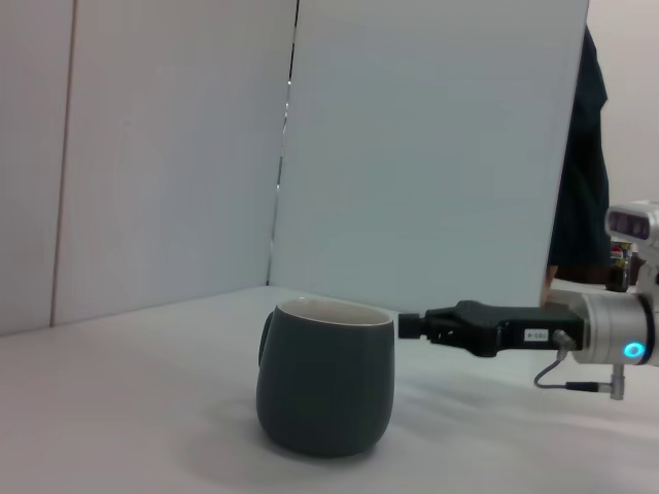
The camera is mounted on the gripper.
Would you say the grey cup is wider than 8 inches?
No

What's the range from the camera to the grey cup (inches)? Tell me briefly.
Approximately 15.7 inches.

